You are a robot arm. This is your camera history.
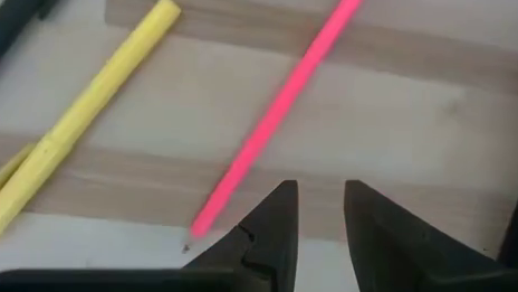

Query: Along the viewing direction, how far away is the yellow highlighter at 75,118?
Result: About 15.8 cm.
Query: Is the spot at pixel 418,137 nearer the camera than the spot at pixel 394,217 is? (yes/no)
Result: No.
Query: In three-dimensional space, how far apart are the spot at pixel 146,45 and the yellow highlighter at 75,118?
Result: About 4.4 cm.
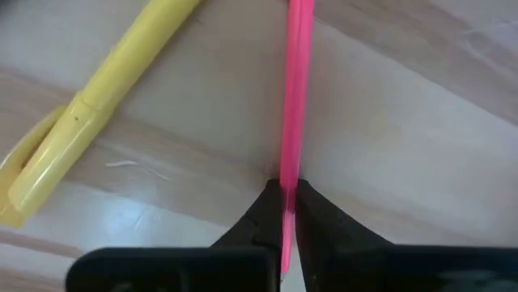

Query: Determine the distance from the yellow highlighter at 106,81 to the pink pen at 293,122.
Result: About 6.2 cm.
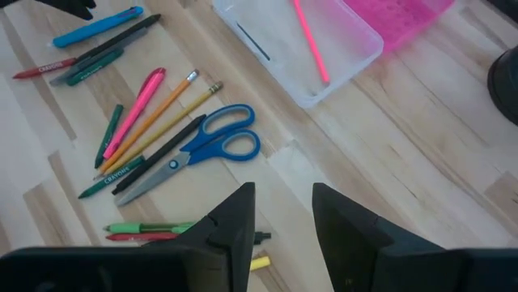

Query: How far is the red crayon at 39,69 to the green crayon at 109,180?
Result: About 20.5 cm.
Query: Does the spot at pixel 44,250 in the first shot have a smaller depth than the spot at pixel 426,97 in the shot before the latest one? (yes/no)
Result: No.
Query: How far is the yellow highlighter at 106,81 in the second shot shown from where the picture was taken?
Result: About 8.0 cm.
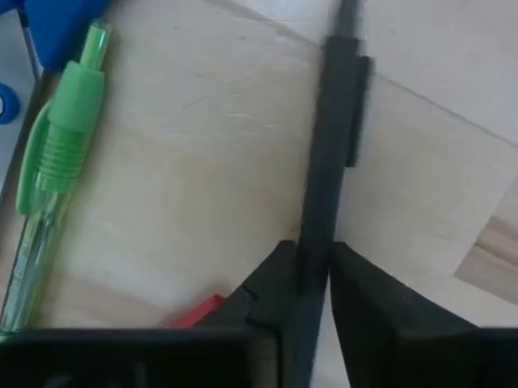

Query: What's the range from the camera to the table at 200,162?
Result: About 9.0 cm.
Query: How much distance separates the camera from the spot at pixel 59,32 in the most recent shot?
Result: About 8.1 cm.
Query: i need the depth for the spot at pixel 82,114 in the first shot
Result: About 15.8 cm.
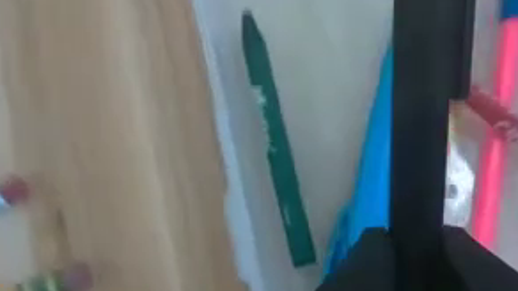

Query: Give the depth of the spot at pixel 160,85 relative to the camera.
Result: About 20.6 cm.
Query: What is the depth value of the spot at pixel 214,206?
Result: About 19.7 cm.
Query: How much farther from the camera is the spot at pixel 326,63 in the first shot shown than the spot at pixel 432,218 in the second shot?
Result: 3.4 cm.
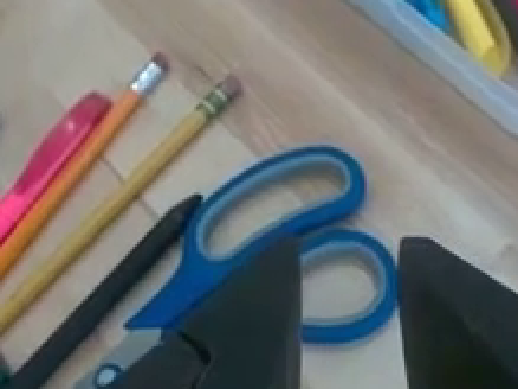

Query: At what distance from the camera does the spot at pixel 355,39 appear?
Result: About 31.9 cm.
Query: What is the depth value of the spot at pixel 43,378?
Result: About 28.0 cm.
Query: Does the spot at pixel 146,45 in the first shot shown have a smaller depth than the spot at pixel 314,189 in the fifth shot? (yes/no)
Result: Yes.
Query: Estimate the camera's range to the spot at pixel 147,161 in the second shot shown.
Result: About 9.9 cm.
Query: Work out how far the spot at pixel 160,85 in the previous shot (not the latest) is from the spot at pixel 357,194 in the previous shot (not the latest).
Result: About 7.8 cm.
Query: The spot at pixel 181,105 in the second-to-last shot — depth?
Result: About 20.4 cm.
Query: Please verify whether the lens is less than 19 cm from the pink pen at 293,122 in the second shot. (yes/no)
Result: Yes.
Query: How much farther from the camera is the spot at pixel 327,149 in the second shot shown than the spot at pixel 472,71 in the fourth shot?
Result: 2.0 cm.
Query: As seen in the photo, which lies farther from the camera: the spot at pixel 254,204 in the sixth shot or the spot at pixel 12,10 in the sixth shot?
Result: The spot at pixel 12,10 in the sixth shot.
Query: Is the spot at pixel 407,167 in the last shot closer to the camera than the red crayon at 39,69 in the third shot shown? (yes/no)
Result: Yes.
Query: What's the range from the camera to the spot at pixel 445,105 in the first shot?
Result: About 16.9 cm.
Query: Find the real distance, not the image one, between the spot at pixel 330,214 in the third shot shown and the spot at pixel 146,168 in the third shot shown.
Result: About 28.4 cm.
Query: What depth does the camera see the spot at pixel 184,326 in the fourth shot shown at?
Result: About 10.3 cm.
